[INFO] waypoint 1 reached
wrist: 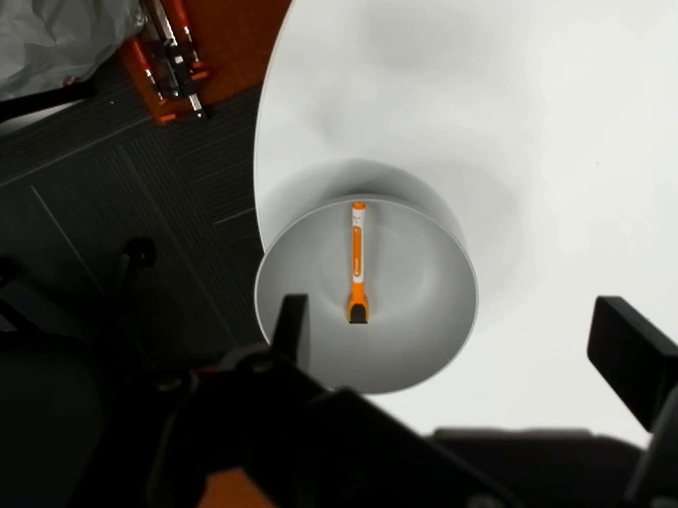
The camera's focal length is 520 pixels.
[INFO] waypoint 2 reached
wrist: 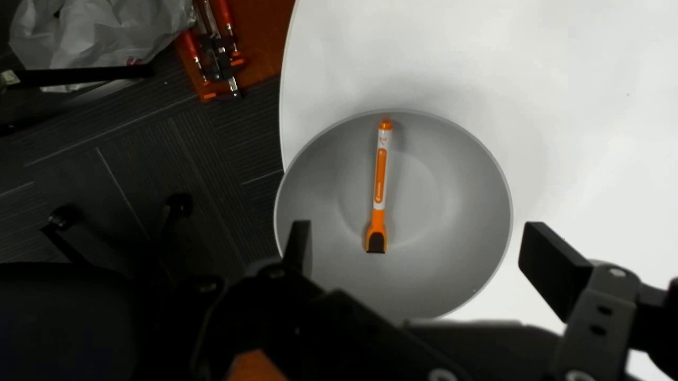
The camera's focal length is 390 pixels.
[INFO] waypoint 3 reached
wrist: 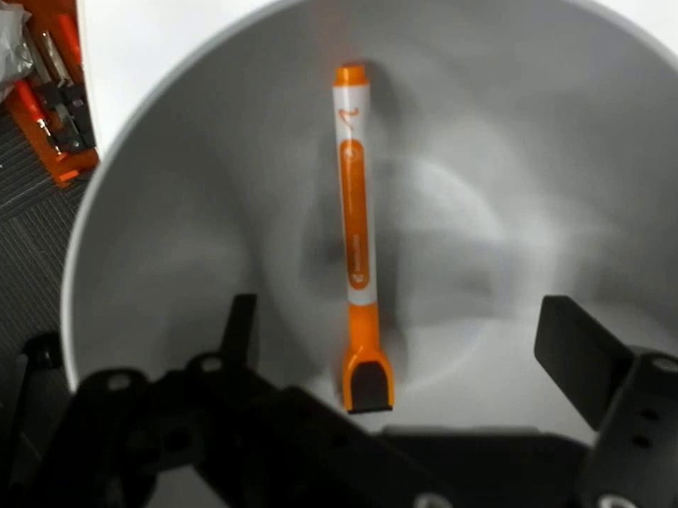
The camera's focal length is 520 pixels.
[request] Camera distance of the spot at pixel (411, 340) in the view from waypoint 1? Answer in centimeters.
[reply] The camera is separated from the spot at pixel (411, 340) in the view from waypoint 1 by 45.7 cm.
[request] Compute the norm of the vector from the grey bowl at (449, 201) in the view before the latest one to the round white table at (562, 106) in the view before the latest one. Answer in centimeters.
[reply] Taking depth into account, the grey bowl at (449, 201) in the view before the latest one and the round white table at (562, 106) in the view before the latest one are 11.5 cm apart.
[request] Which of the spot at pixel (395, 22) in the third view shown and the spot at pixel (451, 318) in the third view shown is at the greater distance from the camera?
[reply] Of the spot at pixel (395, 22) in the third view shown and the spot at pixel (451, 318) in the third view shown, the one with the larger depth is the spot at pixel (451, 318) in the third view shown.
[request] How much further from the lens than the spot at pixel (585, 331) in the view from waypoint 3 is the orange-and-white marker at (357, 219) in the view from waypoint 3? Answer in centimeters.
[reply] Compared with the spot at pixel (585, 331) in the view from waypoint 3, the orange-and-white marker at (357, 219) in the view from waypoint 3 is farther from the lens by 2.5 cm.
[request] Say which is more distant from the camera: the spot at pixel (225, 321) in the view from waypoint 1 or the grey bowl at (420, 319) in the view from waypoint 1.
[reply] When the spot at pixel (225, 321) in the view from waypoint 1 and the grey bowl at (420, 319) in the view from waypoint 1 are compared by camera distance, the farther is the spot at pixel (225, 321) in the view from waypoint 1.
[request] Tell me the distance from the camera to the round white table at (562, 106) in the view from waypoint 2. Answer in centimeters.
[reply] The camera depth at the round white table at (562, 106) in the view from waypoint 2 is 30.8 cm.
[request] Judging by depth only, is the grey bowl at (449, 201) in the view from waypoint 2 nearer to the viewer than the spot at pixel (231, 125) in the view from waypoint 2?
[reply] Yes
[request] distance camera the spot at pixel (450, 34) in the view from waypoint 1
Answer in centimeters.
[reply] Along the camera's viewing axis, the spot at pixel (450, 34) in the view from waypoint 1 is 37.3 cm out.
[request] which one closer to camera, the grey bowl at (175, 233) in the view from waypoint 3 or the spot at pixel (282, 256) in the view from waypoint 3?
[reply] Comparing the grey bowl at (175, 233) in the view from waypoint 3 and the spot at pixel (282, 256) in the view from waypoint 3, the smaller distance from the camera belongs to the grey bowl at (175, 233) in the view from waypoint 3.
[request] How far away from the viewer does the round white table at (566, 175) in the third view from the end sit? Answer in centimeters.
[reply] The z-distance from the camera to the round white table at (566, 175) in the third view from the end is 41.3 cm.
